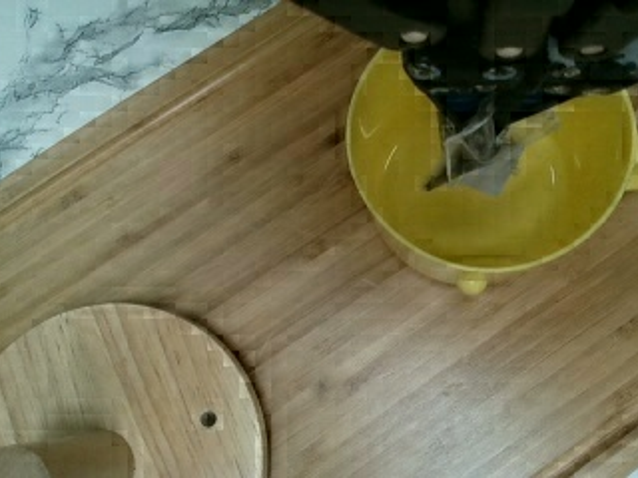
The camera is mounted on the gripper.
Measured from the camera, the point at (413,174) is 303 mm away.
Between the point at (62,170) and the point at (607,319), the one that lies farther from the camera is the point at (62,170).
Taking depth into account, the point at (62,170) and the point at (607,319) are 287 mm apart.
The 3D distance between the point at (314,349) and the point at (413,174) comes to 99 mm.
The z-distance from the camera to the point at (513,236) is 288 mm.
